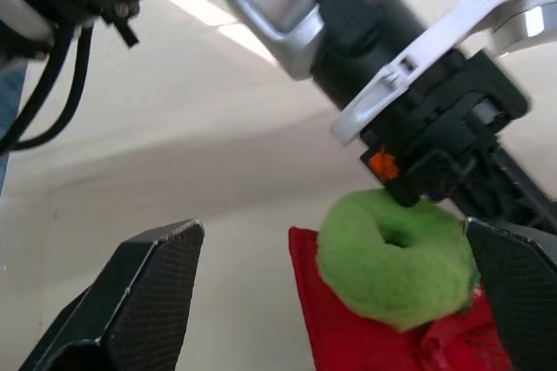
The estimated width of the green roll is 2.1 inches.
